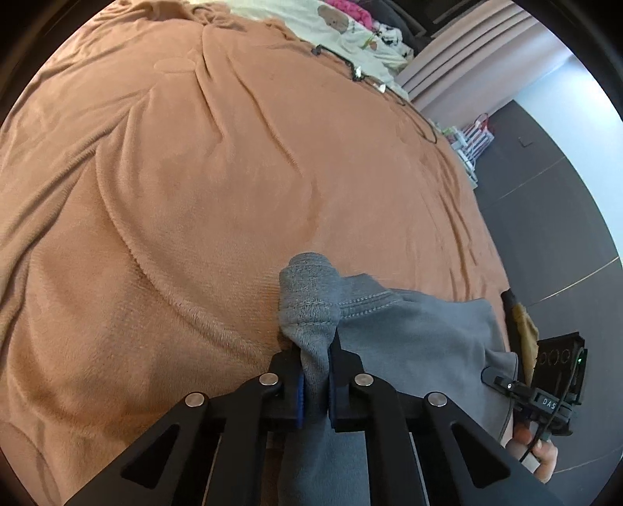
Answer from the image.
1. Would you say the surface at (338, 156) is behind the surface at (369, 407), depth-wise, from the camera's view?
Yep.
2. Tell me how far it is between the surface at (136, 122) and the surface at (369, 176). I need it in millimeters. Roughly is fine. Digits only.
225
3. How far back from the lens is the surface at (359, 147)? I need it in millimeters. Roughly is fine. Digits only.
257
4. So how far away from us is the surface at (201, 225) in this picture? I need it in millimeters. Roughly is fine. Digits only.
114
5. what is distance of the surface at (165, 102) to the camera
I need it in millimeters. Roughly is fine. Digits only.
128
